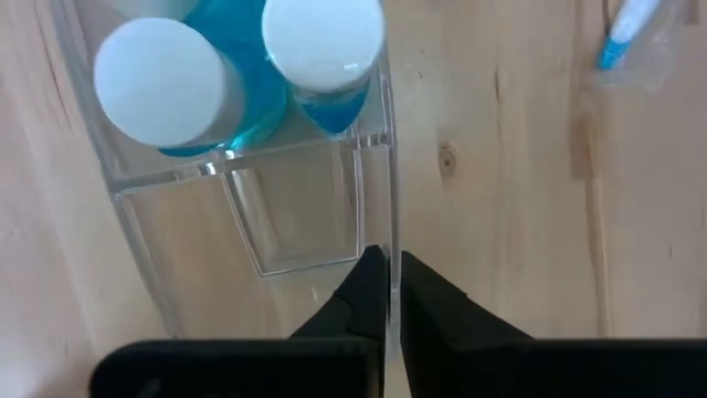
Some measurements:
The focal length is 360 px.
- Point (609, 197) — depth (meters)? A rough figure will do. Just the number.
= 0.17
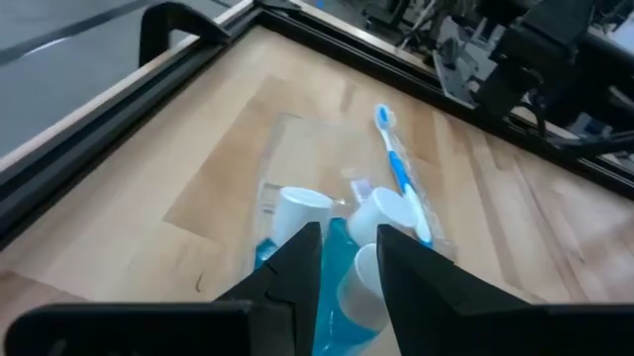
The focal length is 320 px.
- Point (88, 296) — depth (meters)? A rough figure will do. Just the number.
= 0.15
